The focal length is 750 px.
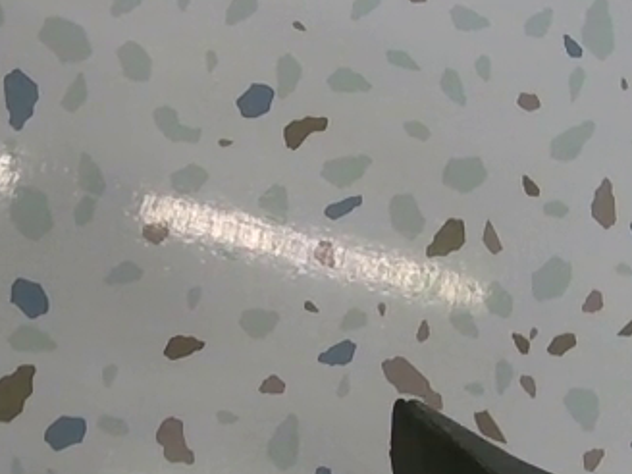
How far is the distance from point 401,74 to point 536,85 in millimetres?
60

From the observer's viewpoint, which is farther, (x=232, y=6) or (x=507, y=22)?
(x=507, y=22)

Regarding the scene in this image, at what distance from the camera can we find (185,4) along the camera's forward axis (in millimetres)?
289

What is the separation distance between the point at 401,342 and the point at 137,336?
0.10 meters

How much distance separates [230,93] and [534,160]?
13.1 cm

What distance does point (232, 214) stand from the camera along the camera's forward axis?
0.29 meters

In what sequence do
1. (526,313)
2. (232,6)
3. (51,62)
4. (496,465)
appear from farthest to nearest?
1. (526,313)
2. (232,6)
3. (51,62)
4. (496,465)

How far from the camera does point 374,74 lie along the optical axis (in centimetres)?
31.1

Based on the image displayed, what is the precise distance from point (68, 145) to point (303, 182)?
91 mm

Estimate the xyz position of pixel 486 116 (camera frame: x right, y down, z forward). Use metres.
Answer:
(0.069, -0.049, 0.325)

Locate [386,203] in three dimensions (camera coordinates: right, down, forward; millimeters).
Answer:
(27, -13, 308)

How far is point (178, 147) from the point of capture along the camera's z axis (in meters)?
0.28

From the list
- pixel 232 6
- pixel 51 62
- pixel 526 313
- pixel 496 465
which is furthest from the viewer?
pixel 526 313

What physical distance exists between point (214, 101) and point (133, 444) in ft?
0.44

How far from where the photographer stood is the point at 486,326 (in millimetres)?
318

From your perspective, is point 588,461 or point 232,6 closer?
point 232,6

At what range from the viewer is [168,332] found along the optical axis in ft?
0.91

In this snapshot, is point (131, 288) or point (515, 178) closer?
point (131, 288)

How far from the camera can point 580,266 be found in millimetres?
334

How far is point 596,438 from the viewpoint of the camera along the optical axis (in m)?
0.33

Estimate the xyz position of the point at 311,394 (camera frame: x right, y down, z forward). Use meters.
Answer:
(-0.002, 0.061, 0.293)

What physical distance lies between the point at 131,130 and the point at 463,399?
170 millimetres

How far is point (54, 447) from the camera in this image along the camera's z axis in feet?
0.86
